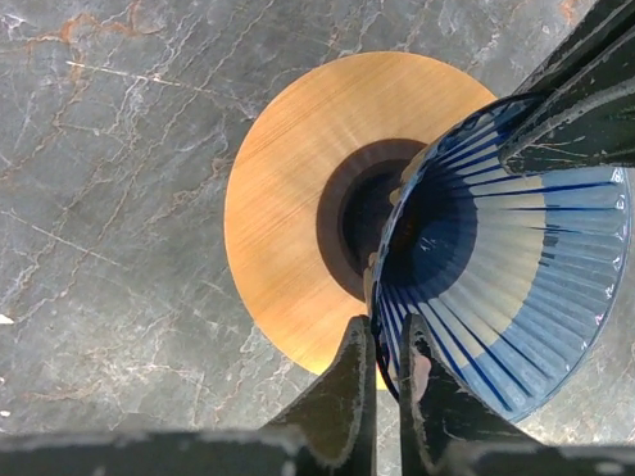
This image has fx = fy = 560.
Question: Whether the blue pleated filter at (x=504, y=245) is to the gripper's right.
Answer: yes

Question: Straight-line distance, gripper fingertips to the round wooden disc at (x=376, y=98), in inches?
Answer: roughly 3.3 inches

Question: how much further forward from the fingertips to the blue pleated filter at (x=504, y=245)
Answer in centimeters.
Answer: roughly 4.7 centimeters

